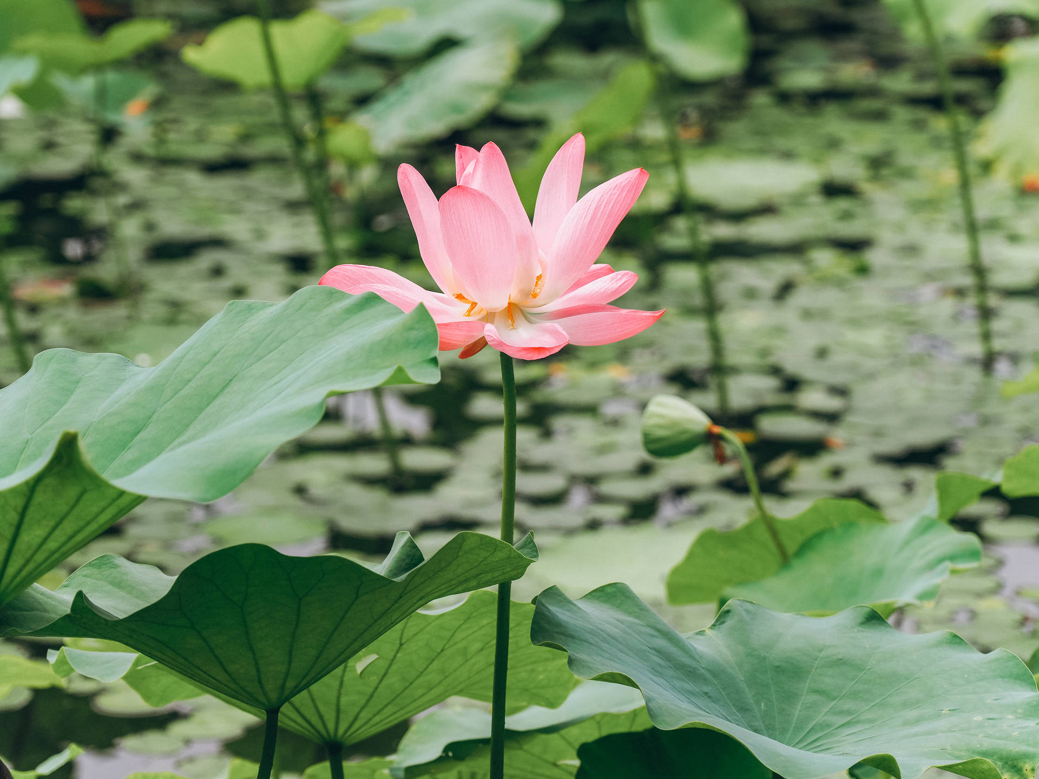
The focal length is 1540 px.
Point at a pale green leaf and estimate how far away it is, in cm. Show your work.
Pixel: (289, 46)
Edge pixels: (183, 58), (347, 41)
Size in pixels = √((347 - 183)² + (58 - 41)²) = 165 px
True size ≈ 22.5 cm
Depth = focal length × true size / size in pixels = 1540 × 22.5 / 165 = 210.0 cm
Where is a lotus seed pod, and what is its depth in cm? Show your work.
Pixel: (673, 426)
Edge pixels: (642, 428), (713, 423)
Size in pixels = √((713 - 642)² + (428 - 423)²) = 71 px
True size ≈ 5.9 cm
Depth = focal length × true size / size in pixels = 1540 × 5.9 / 71 = 128.0 cm
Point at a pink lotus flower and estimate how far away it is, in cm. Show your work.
Pixel: (514, 258)
Edge pixels: (330, 270), (636, 276)
Size in pixels = √((636 - 330)² + (276 - 270)²) = 306 px
True size ≈ 19.2 cm
Depth = focal length × true size / size in pixels = 1540 × 19.2 / 306 = 96.6 cm
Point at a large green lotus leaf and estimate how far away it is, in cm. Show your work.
Pixel: (285, 611)
Edge pixels: (35, 632), (534, 557)
Size in pixels = √((534 - 35)² + (632 - 557)²) = 505 px
True size ≈ 30.4 cm
Depth = focal length × true size / size in pixels = 1540 × 30.4 / 505 = 92.7 cm
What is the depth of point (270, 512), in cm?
190.3
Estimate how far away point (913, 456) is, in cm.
196.9
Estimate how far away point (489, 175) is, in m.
0.96
